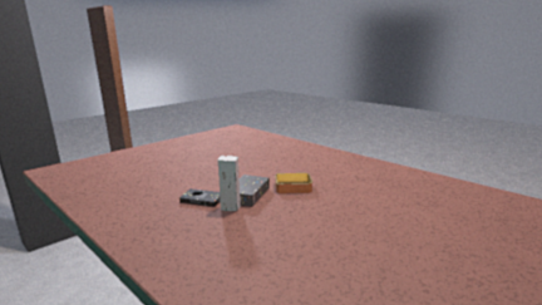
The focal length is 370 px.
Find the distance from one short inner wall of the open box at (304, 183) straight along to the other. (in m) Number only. 0.066
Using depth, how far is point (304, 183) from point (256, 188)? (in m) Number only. 0.096
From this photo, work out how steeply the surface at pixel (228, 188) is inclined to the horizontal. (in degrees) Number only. 90
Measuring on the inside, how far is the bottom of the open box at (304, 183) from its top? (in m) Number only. 0.018
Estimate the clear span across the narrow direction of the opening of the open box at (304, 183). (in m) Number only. 0.055
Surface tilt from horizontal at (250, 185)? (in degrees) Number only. 1
